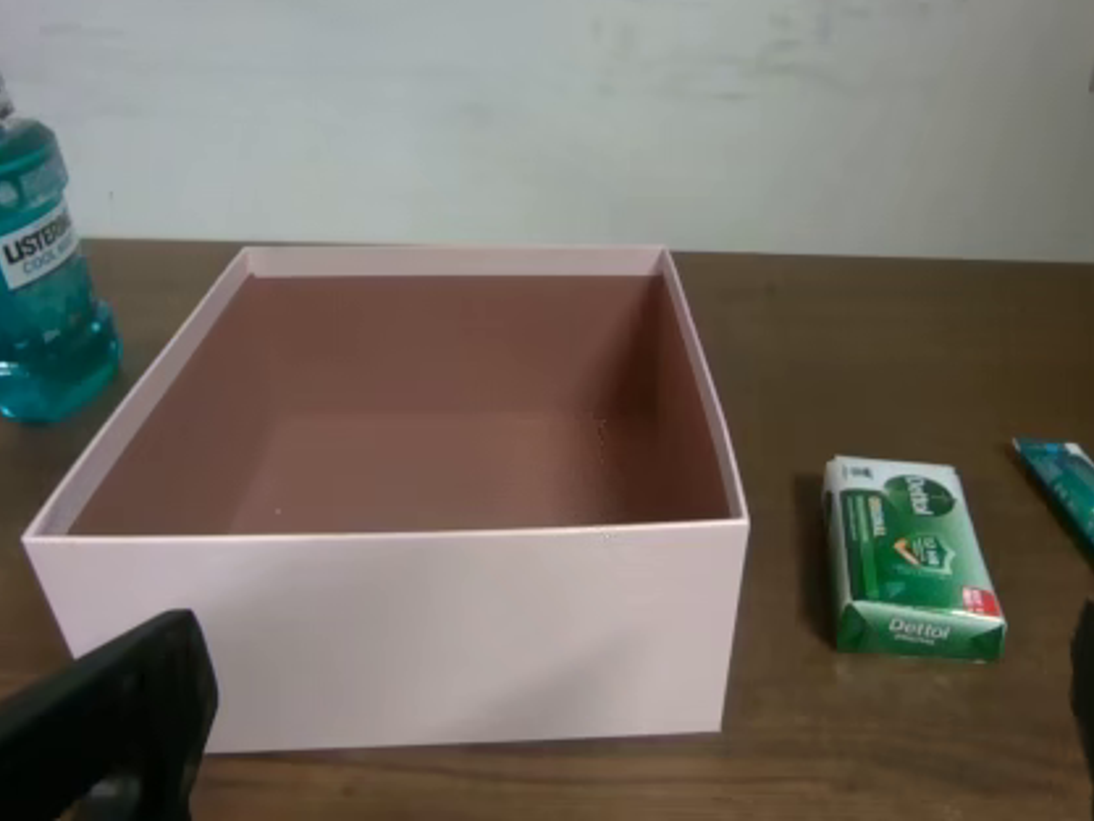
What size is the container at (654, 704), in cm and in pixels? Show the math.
Physical span ~ 19.6 cm
Opposite edges: (41, 509), (741, 479)
Apparent span = sqrt((741 - 41)**2 + (509 - 479)**2) = 701 px
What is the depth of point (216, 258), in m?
0.59
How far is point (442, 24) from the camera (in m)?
0.55
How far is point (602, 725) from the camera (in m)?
0.27
